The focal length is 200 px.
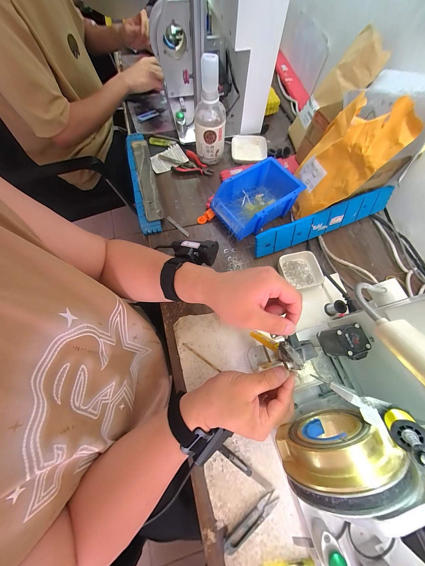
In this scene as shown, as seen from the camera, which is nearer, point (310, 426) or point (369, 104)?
point (310, 426)

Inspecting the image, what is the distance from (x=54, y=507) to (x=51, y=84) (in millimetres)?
791

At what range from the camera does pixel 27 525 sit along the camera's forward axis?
0.608ft

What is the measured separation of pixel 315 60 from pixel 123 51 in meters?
0.705

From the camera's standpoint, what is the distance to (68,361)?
0.241 m

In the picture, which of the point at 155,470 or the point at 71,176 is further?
the point at 71,176

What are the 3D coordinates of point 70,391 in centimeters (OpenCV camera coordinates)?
(-17.4, 13.2, 24.1)

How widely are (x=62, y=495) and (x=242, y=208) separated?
58.6 cm

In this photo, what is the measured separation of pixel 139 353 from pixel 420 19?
0.795 metres

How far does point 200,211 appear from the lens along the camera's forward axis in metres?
0.519

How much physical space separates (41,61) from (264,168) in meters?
0.573

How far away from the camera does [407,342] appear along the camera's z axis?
0.141m

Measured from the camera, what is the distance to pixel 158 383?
0.402 meters

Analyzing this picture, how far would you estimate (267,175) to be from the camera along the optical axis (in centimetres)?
49.0

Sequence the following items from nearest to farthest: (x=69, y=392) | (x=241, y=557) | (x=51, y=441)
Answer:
(x=51, y=441), (x=69, y=392), (x=241, y=557)

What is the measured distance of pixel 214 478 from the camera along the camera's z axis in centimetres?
32.6

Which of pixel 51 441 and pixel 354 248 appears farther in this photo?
pixel 354 248

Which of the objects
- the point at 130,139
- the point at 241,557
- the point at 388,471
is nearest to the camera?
the point at 388,471

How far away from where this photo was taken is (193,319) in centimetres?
41.4

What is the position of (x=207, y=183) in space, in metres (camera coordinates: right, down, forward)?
(-0.015, -0.282, 0.560)

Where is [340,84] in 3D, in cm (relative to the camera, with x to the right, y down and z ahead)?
(29.9, -46.6, 46.4)

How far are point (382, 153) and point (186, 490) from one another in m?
0.688

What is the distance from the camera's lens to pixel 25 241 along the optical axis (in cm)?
19.9
